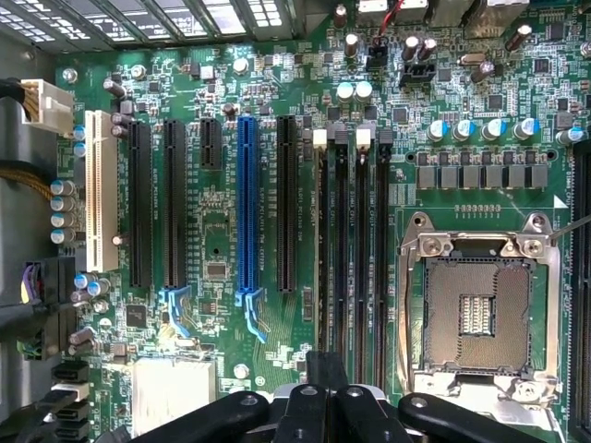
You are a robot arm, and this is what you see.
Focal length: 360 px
[request] Please tell me the depth of the spot at column 309, row 43 as seen from the camera. Don't use digits.
[reply] Nineteen centimetres
[request] Looking at this photo, what's the depth of the spot at column 570, row 190? Don't use digits.
[reply] Eighteen centimetres
[request] Say the depth of the spot at column 235, row 304. Don't use digits.
[reply] Eighteen centimetres
[request] Depth of the spot at column 416, row 340 from the viewer? Don't use digits.
[reply] Nineteen centimetres
[request] What's the z-distance of the spot at column 145, row 73 from the camera? Don't use digits.
[reply] Twenty centimetres
[request] what depth is the spot at column 536, row 116 at
Don't use digits.
[reply] Eighteen centimetres
[request] Between the spot at column 570, row 190 and the spot at column 145, row 73, how far is it? Don't use digits.
[reply] Twenty-three centimetres
